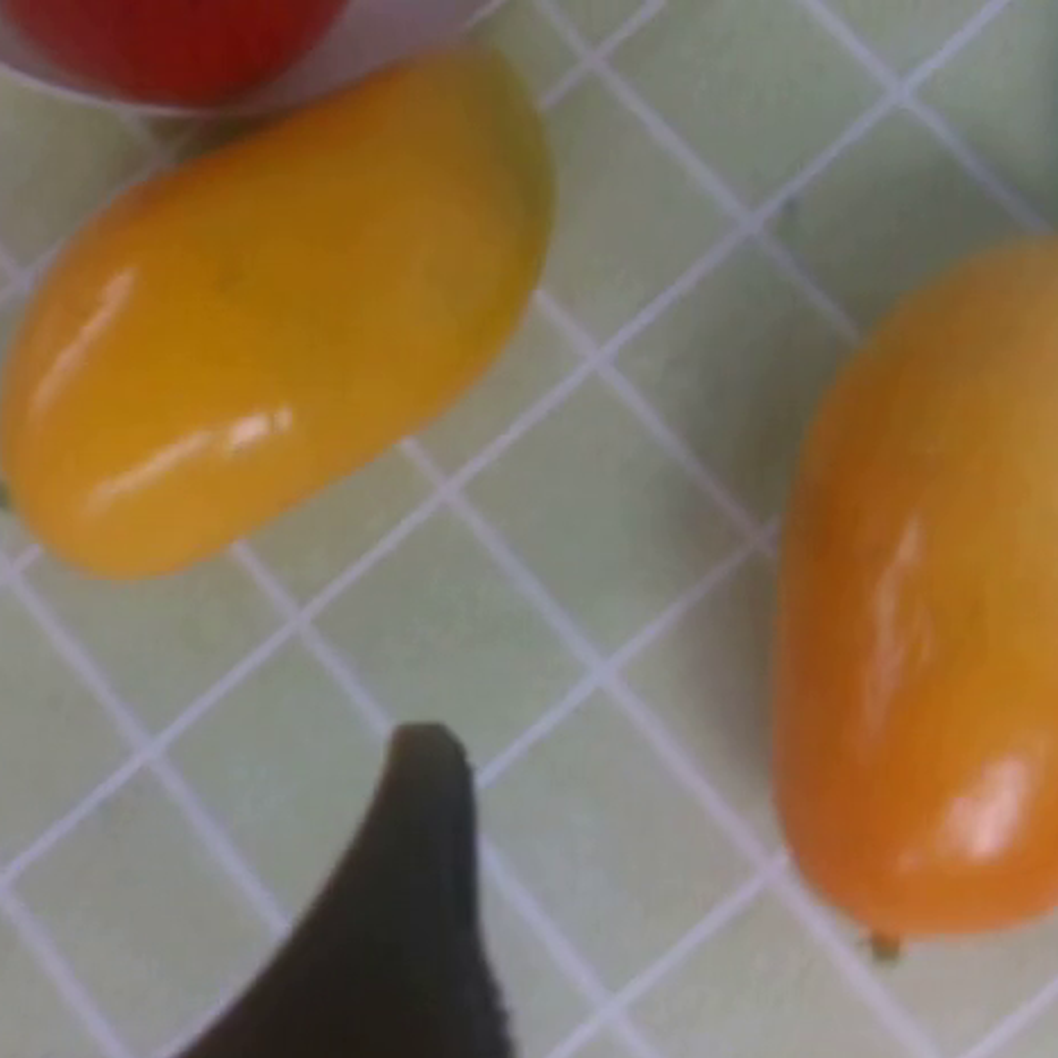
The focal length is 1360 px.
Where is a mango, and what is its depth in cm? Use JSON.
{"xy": [932, 610], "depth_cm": 20.9}
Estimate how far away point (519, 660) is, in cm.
27.2
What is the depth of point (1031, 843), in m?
0.209
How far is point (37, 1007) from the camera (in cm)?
27.2
